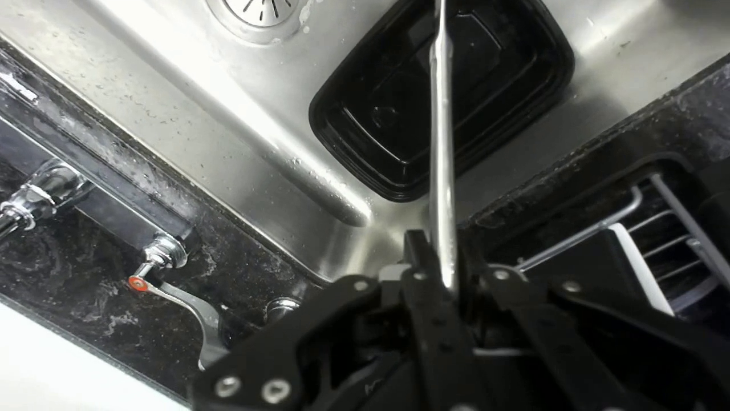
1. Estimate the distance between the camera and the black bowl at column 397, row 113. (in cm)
roughly 44.4 centimeters
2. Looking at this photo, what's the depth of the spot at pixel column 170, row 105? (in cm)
roughly 41.7 centimeters
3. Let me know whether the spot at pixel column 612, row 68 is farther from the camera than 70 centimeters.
no
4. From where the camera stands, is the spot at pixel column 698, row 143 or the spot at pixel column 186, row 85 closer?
the spot at pixel column 698, row 143
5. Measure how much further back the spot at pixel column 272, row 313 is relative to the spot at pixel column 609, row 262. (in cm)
roughly 22.0 centimeters
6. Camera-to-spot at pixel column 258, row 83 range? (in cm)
roughly 45.5 centimeters
